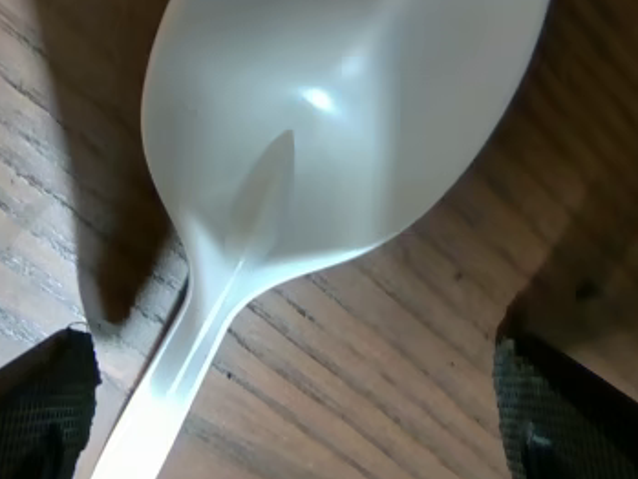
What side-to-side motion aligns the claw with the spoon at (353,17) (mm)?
8 mm right.
